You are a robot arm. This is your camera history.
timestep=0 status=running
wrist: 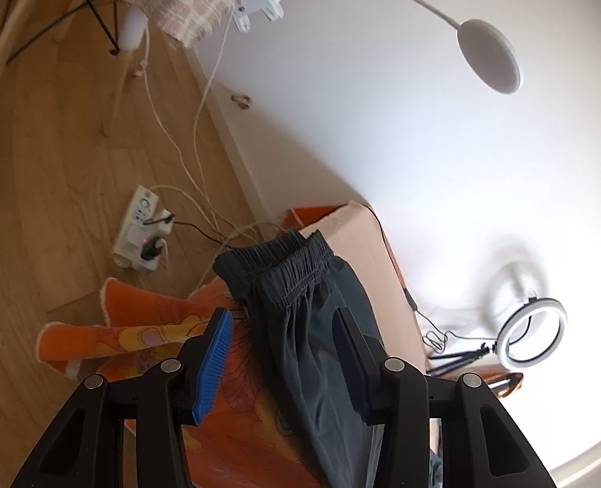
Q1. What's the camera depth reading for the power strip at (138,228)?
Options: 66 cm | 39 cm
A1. 39 cm

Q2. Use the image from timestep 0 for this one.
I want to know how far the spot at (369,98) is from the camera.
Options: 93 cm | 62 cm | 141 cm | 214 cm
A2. 62 cm

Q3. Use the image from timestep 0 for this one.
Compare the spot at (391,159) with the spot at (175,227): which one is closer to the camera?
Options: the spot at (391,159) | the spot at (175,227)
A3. the spot at (175,227)

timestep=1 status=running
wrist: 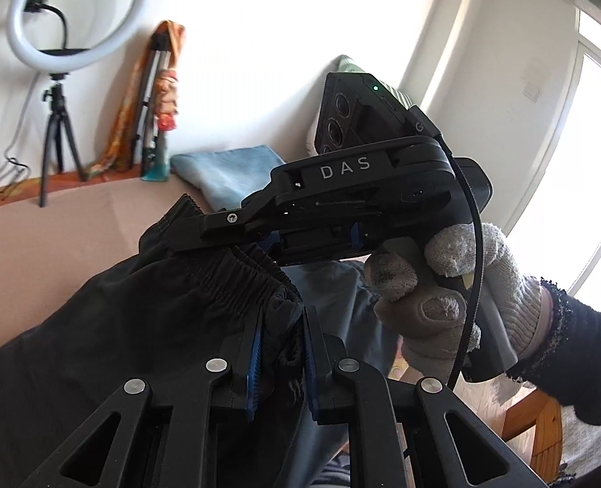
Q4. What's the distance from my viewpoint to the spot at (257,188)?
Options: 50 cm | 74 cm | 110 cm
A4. 50 cm

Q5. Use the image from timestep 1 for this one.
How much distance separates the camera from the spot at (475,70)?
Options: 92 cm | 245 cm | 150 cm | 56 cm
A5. 92 cm

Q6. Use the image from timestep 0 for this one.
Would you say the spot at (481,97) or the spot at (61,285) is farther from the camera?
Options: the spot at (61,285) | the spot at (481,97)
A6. the spot at (481,97)

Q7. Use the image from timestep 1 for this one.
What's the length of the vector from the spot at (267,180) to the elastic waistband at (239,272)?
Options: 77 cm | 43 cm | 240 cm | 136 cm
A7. 43 cm

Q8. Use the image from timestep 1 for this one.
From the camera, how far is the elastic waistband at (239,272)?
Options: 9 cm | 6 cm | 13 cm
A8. 13 cm

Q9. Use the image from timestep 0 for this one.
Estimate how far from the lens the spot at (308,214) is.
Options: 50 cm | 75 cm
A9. 75 cm

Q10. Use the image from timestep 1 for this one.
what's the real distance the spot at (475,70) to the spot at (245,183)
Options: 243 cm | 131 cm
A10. 131 cm

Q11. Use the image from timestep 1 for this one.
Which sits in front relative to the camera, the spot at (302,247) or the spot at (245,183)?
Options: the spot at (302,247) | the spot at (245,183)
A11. the spot at (302,247)

